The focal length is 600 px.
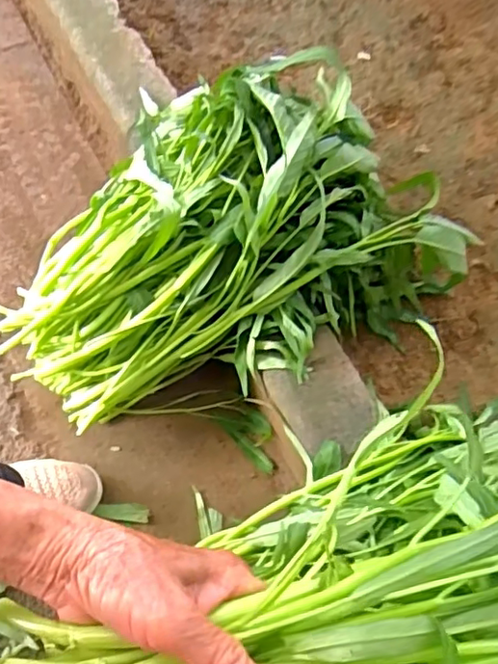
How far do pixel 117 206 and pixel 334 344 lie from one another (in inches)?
11.28

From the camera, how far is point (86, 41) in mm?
896

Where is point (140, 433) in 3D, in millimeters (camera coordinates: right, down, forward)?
(-139, 129, 737)

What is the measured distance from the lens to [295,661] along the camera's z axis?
0.25 metres

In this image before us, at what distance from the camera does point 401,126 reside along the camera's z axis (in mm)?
944

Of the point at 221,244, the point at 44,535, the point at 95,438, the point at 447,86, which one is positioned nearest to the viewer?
the point at 44,535

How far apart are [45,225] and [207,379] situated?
1.176ft

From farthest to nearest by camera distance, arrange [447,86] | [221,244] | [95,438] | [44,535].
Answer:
[447,86]
[95,438]
[221,244]
[44,535]

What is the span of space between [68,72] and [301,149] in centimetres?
58.6

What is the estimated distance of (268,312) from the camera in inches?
26.06

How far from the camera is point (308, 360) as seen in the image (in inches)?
26.04

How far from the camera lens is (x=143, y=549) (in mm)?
249

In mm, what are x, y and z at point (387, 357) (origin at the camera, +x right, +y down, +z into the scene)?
(164, 34, 758)

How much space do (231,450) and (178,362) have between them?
0.452 ft

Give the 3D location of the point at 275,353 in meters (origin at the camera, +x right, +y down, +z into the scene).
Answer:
(0.026, 0.026, 0.660)

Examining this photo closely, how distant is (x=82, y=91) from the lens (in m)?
1.00

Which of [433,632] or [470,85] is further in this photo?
[470,85]

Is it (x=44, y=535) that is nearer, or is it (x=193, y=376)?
(x=44, y=535)

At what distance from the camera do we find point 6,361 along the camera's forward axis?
76.5 centimetres

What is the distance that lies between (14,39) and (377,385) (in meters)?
0.88

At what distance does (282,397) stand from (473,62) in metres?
0.70

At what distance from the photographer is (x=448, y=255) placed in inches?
27.75

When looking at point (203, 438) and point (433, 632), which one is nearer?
point (433, 632)
